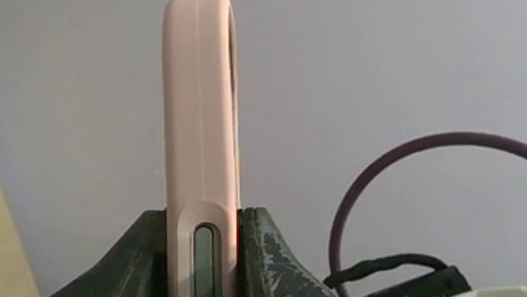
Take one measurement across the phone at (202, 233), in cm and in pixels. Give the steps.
Physical size ≈ 1.1 cm
Edges: (167, 234), (236, 233)
Size in the image = √((236 - 167)² + (234 - 233)²) = 69 px
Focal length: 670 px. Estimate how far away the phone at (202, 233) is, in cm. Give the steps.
Depth = focal length × physical size / size in the image = 670 × 1.1 / 69 = 10.7 cm
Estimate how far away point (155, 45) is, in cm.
78.1
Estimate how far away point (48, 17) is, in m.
0.780
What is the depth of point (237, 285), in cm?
10.5
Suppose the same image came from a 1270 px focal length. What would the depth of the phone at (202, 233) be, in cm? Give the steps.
Depth = focal length × physical size / size in the image = 1270 × 1.1 / 69 = 20.2 cm
